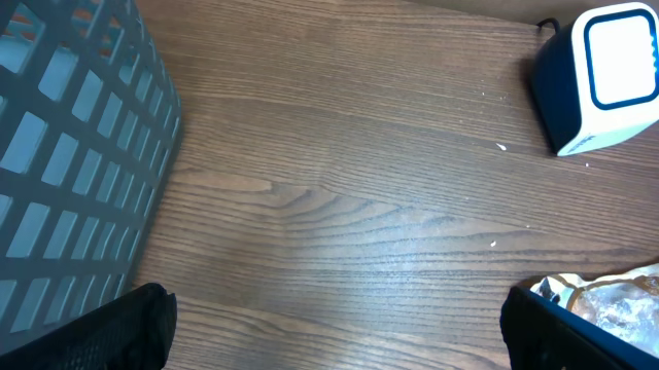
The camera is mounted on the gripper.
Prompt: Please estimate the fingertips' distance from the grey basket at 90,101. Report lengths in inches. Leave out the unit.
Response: 6.8

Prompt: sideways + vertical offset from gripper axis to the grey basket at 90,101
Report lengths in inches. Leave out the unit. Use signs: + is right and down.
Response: (-5.1, -1.4)

